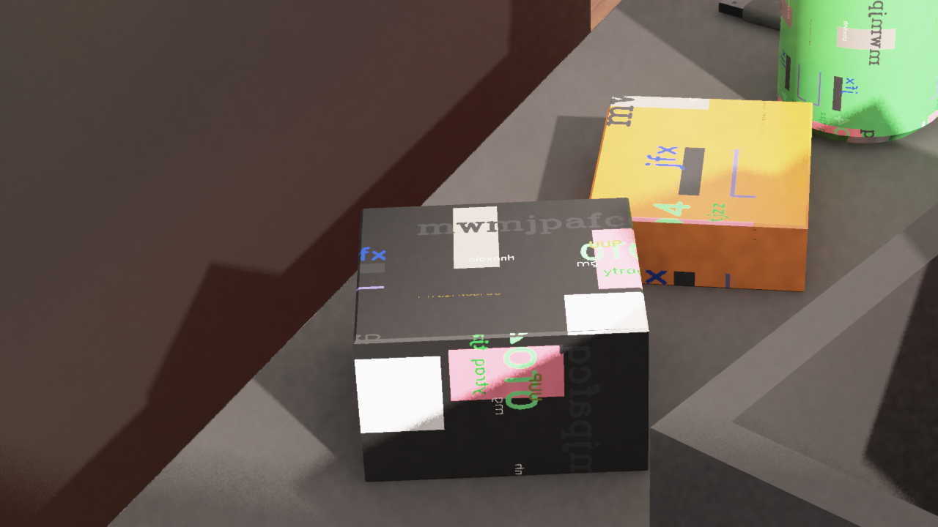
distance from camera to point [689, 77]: 33in
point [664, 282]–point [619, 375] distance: 4in
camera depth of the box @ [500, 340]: 23in
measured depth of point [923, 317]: 20in
